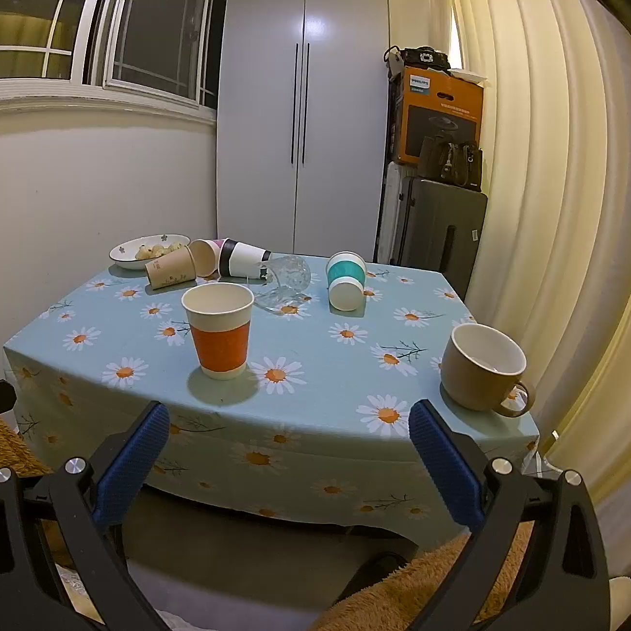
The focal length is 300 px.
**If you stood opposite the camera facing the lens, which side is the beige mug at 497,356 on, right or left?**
left

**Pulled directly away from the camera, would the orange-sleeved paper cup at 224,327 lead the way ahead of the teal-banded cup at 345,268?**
no

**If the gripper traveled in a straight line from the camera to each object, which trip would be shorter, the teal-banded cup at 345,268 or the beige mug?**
the beige mug

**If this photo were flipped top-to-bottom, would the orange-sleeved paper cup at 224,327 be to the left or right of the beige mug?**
left

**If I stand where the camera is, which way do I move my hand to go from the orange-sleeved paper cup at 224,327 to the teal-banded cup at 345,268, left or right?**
right

